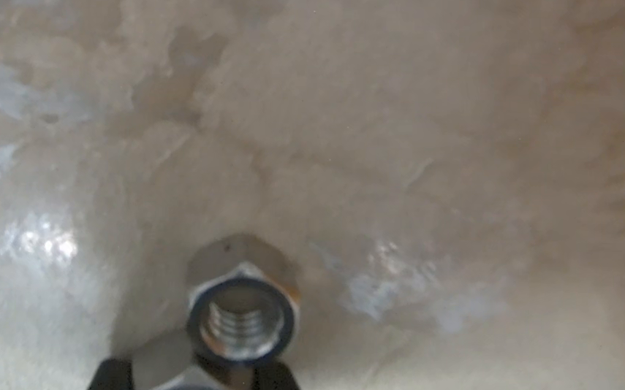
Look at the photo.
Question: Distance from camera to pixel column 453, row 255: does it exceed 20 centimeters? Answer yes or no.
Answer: no

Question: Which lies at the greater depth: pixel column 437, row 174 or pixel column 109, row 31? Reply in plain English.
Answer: Comparing how far pixel column 437, row 174 and pixel column 109, row 31 are from the camera, the farther is pixel column 437, row 174.

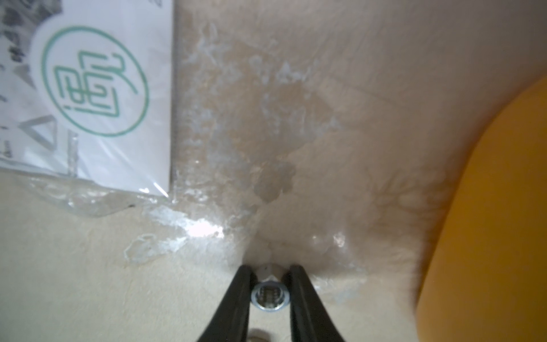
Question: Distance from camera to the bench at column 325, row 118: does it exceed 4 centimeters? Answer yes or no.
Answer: yes

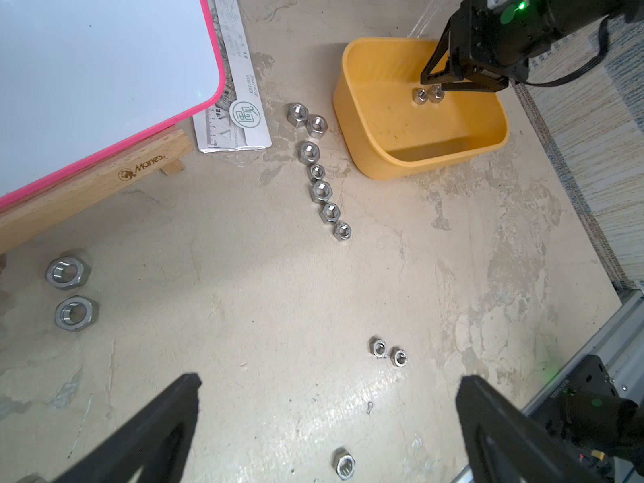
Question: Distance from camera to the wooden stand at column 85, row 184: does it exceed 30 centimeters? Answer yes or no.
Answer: no

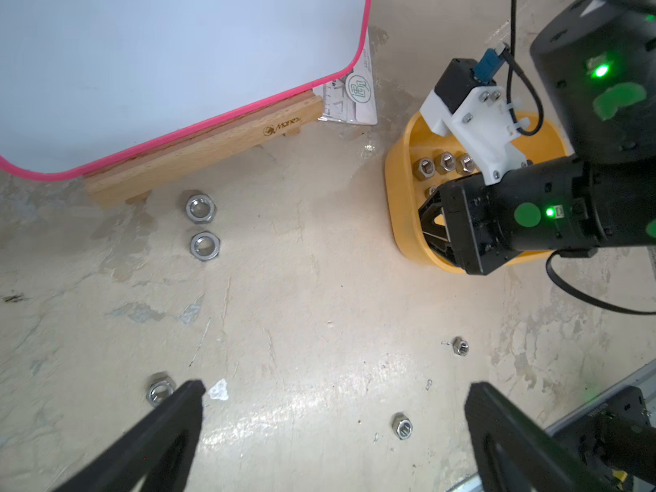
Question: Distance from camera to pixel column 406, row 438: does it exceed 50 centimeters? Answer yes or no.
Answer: no

